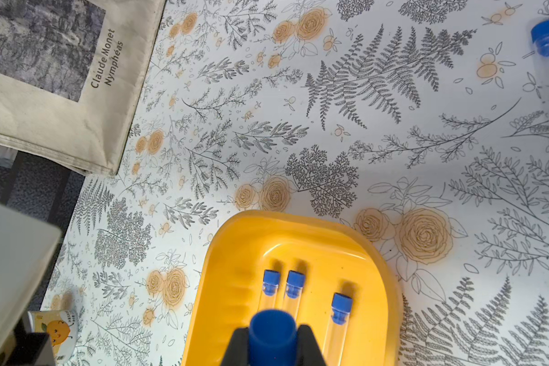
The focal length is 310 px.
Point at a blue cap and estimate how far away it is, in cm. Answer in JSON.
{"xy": [271, 328], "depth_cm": 8.6}
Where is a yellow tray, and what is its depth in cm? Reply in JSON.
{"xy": [262, 240], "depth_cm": 29.1}
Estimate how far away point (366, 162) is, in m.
0.28
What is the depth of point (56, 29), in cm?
49.1
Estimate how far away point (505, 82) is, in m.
0.23
